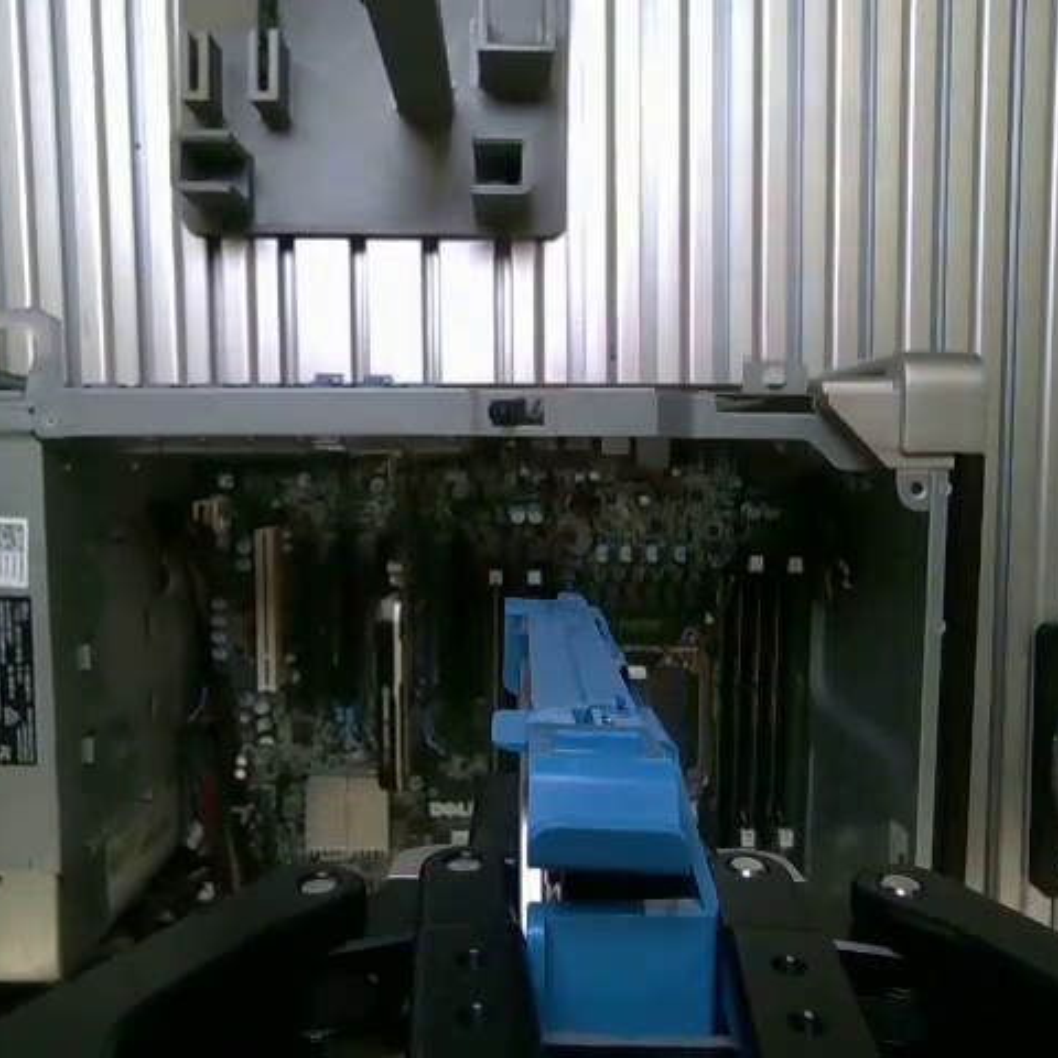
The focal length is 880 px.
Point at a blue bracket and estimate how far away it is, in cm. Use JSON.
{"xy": [624, 968], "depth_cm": 10.1}
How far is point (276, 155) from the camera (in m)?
0.463
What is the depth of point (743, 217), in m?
0.474
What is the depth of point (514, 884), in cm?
11.4
